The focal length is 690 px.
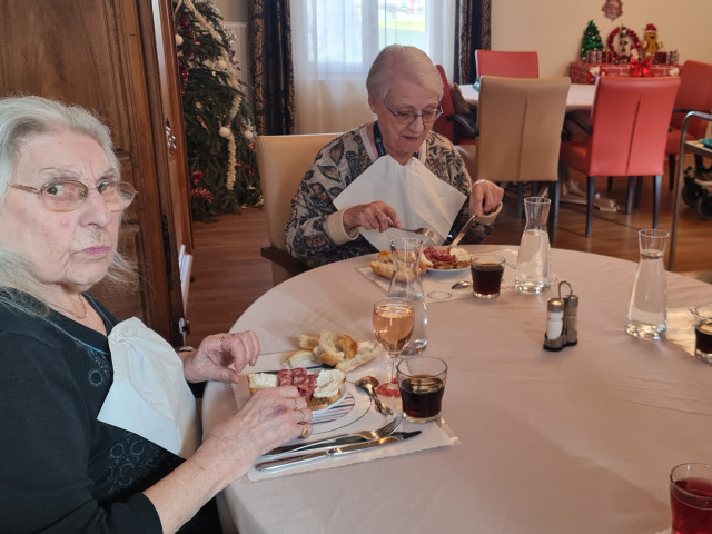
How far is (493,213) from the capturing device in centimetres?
202

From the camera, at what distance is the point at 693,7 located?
285 inches

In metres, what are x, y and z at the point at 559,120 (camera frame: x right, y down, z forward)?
(1.27, -0.91, 4.26)

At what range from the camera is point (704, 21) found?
24.0 ft

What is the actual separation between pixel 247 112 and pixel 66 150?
4.63m

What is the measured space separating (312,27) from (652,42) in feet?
11.6

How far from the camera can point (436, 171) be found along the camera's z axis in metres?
2.19

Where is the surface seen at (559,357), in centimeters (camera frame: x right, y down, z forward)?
(37, 16, 123)

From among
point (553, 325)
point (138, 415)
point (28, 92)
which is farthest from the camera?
point (28, 92)

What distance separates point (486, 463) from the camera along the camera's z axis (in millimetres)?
926

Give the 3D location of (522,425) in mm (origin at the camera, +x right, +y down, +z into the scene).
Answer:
(247, 236, 1015)

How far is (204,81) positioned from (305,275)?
3850 mm

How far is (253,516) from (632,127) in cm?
420

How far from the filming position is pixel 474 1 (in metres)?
6.54

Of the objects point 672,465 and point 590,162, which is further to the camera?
point 590,162

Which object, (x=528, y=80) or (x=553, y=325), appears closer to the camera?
(x=553, y=325)

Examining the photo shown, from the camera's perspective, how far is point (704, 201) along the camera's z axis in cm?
496

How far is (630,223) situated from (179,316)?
3563 millimetres

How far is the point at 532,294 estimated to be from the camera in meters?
1.56

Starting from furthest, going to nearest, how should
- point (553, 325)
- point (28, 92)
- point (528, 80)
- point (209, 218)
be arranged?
point (209, 218) → point (528, 80) → point (28, 92) → point (553, 325)

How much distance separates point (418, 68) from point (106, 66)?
99cm

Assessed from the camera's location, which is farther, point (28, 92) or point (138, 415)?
point (28, 92)

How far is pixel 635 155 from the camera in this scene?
176 inches
